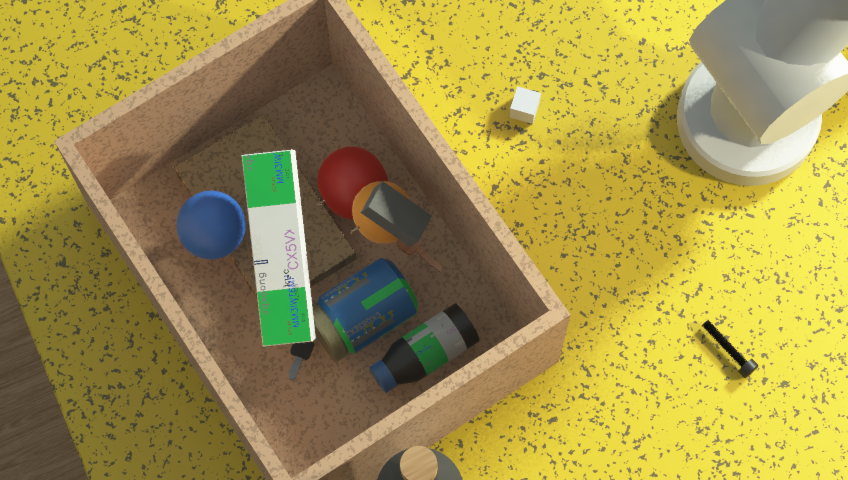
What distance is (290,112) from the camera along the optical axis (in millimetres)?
1952

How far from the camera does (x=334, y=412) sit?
1.856 meters

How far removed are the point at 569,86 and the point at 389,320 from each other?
0.323 m

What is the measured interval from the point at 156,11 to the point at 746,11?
61.9cm

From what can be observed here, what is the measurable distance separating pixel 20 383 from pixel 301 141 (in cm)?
98.6

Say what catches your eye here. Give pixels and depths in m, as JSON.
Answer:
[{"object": "box", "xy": [278, 247], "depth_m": 1.784}, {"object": "key", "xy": [299, 355], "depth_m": 1.870}]

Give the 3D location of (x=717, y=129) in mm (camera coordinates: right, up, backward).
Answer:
(292, 110, -1909)

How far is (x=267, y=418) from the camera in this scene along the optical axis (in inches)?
73.00

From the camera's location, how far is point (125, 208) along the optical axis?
192.1cm

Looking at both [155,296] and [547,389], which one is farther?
[547,389]

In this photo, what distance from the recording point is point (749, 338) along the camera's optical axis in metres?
1.879

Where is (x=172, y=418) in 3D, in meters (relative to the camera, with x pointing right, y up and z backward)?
(-0.244, -0.173, -1.858)

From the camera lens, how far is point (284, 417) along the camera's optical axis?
1854 mm

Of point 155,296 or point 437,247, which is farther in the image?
point 437,247

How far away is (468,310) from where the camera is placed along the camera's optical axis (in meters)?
1.886

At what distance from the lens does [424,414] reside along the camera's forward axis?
1.702 meters

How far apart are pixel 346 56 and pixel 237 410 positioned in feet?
1.289
